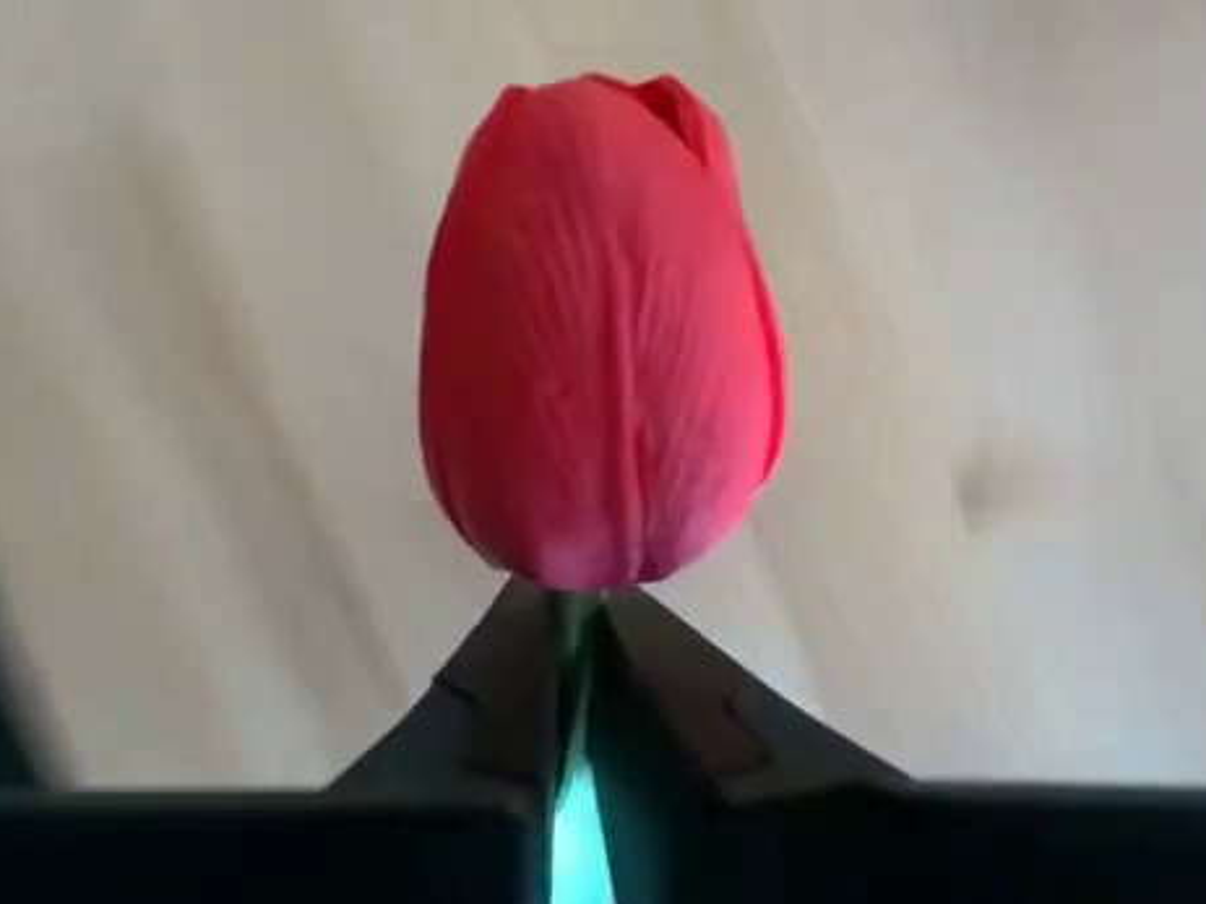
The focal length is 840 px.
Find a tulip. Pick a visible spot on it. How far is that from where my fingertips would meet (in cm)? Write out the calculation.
Where the fingertips would meet: pixel (570, 605), depth ≈ 10.9 cm
Tulip: pixel (600, 389), depth ≈ 7.5 cm
Ahead = object depth - fingertip depth = 7.5 - 10.9 = -3.4 cm
Right of the fingertips ≈ -0.1 cm
Down from the fingertips ≈ -2.5 cm
Total distance = √(ahead² + right² + down²) = √((-3.4)² + (-0.1)² + (-2.5)²) = 4.2 cm
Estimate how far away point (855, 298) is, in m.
0.185
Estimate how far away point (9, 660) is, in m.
0.209
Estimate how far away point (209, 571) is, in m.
0.202
